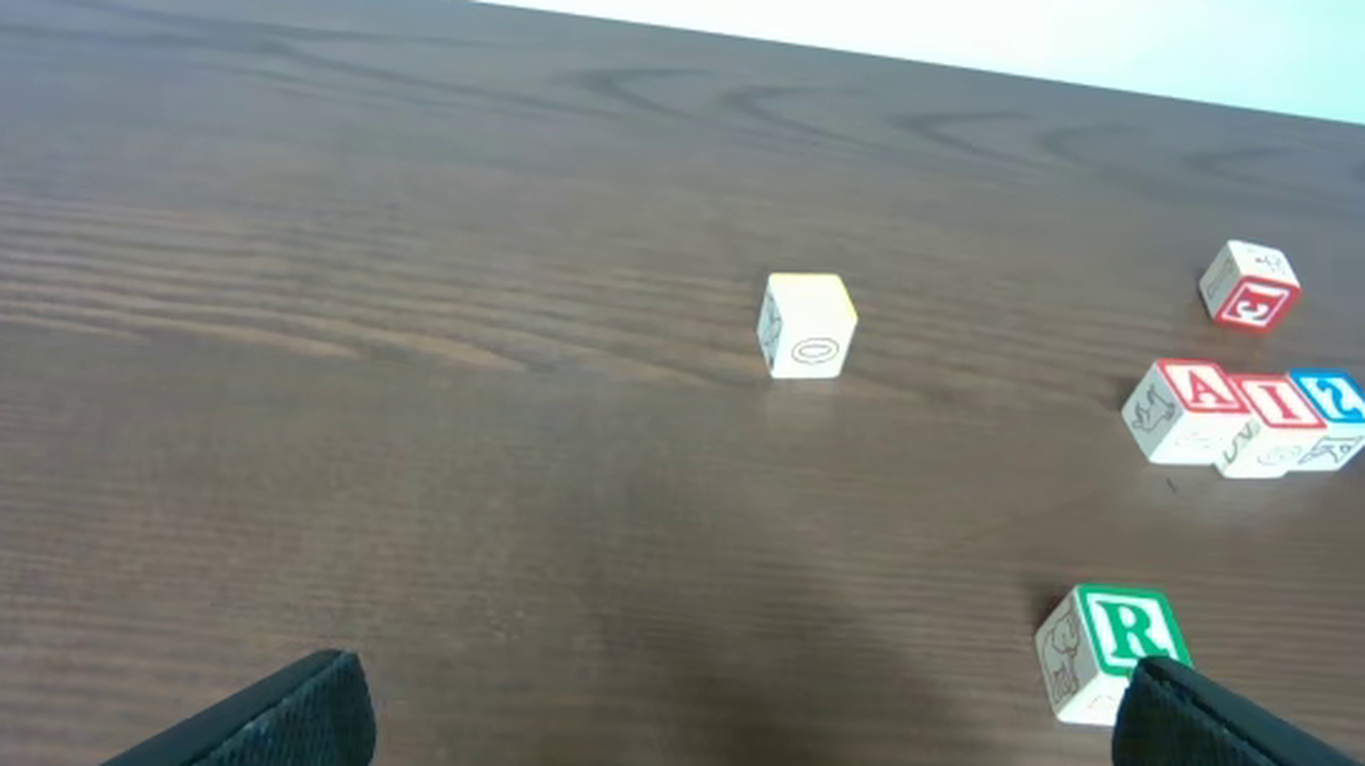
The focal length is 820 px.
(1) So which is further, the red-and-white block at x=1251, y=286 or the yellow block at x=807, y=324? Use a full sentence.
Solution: Out of the red-and-white block at x=1251, y=286 and the yellow block at x=807, y=324, the one further from the camera is the red-and-white block.
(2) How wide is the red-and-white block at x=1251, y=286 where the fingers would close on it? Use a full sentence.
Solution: The breadth of the red-and-white block at x=1251, y=286 is about 0.041 m.
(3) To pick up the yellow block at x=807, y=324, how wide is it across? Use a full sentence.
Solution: The real-world width of the yellow block at x=807, y=324 is close to 0.040 m.
